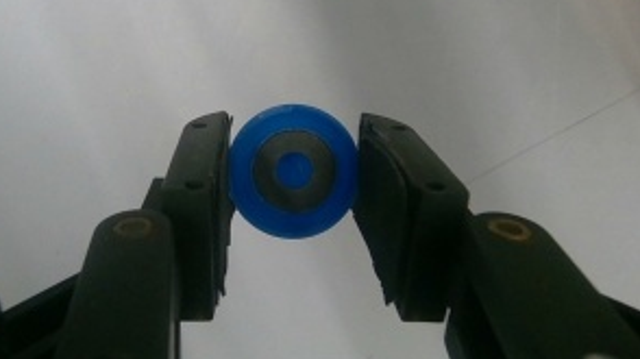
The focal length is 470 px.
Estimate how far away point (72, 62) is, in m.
0.194
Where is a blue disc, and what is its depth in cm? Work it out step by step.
Position in the image: (292, 149)
Endpoints: (292, 105), (292, 238)
Span in pixels = 238 - 105 = 133 px
Physical span: about 2.6 cm
Depth = focal length * physical span / span in pixels = 470 * 2.6 / 133 = 9.2 cm
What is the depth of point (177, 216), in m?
0.073
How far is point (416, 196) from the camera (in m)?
0.073
